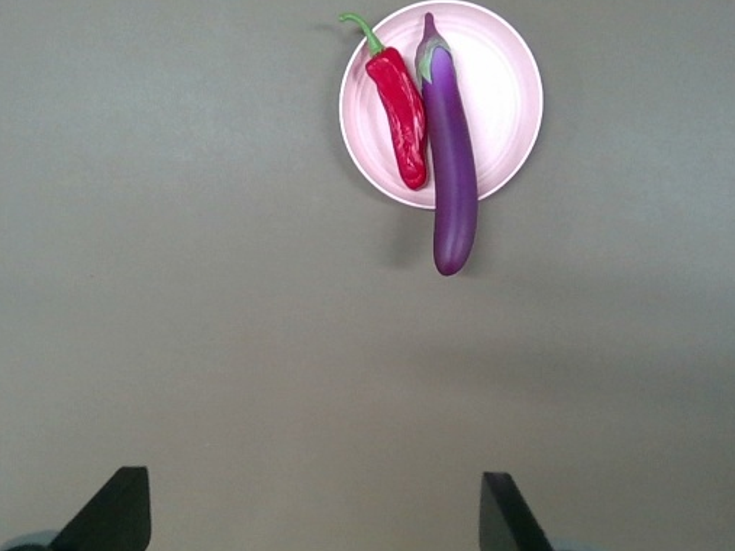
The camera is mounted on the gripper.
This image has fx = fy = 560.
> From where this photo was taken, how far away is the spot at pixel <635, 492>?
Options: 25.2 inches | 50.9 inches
25.2 inches
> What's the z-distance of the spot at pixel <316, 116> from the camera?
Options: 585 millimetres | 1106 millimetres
585 millimetres
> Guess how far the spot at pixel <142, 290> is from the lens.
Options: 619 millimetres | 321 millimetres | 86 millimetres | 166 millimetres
619 millimetres
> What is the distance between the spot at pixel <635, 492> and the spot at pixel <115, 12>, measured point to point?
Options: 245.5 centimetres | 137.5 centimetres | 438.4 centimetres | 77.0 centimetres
77.0 centimetres
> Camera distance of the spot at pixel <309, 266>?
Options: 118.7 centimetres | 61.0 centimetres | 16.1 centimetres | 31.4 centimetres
61.0 centimetres
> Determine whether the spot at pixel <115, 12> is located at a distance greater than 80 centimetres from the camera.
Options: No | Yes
No
